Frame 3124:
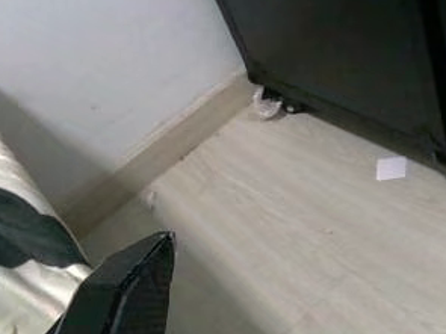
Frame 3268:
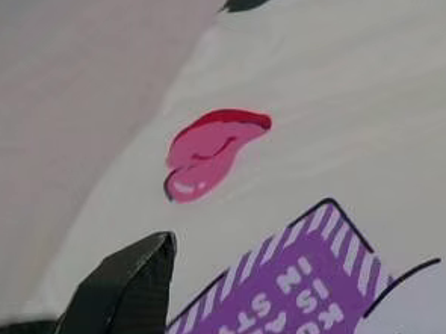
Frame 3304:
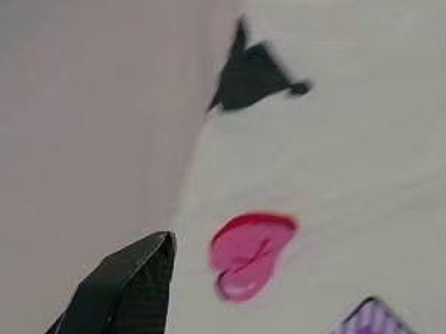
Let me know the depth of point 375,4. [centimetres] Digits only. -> 48.0
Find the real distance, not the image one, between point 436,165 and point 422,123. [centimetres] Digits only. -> 3.7
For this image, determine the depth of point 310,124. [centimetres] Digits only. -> 44.4
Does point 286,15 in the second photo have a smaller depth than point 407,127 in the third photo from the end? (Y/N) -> Y
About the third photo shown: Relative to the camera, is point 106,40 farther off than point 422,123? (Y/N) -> Y
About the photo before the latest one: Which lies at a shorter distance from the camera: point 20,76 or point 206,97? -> point 206,97
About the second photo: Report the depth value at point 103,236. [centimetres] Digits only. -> 36.0
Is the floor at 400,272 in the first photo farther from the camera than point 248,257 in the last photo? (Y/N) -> Y
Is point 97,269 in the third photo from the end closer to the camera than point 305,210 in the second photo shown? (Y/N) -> Y
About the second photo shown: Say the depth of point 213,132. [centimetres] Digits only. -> 36.0
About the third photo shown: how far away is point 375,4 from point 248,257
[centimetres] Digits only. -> 22.9
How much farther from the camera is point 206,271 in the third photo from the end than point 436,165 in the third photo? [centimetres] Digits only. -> 64.2
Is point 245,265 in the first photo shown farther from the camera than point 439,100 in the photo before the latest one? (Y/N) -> Y
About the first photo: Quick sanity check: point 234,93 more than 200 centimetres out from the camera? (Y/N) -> N
